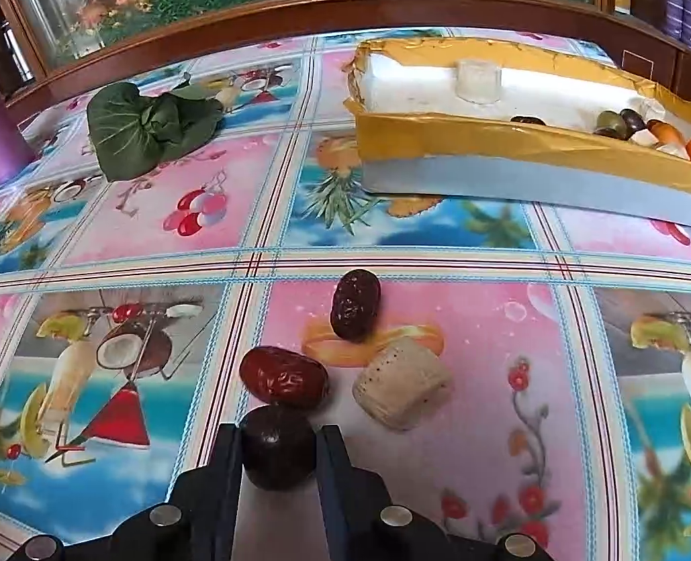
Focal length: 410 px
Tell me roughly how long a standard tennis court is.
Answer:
A standard tennis court is about 23.8 metres (78 feet) long.
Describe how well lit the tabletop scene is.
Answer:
The scene is well lit, with the objects on the table clearly visible.
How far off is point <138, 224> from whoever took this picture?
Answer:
~9.0 inches
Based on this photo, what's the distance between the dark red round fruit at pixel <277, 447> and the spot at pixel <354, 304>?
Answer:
~2.3 inches
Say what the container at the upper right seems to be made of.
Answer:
It seems to be made of cardboard, with tape around its rim.
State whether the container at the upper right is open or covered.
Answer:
It is open at the top, with its contents visible.
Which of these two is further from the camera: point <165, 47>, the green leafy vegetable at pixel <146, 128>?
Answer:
point <165, 47>
